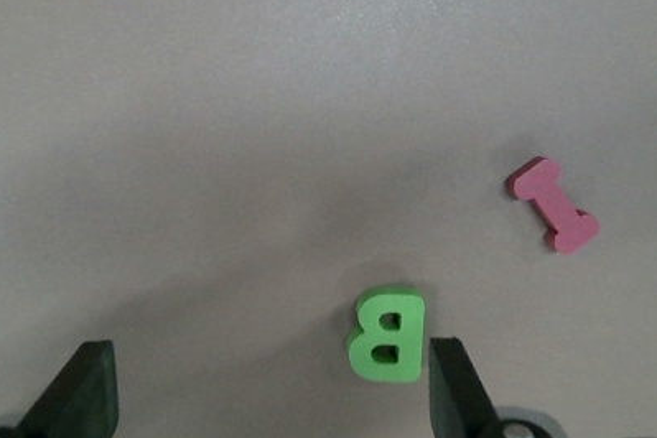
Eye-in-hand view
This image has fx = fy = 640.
Measured side to side, is the small green letter at 386,344 larger than 1 cm? Write 1 for yes and 0 for no. 1
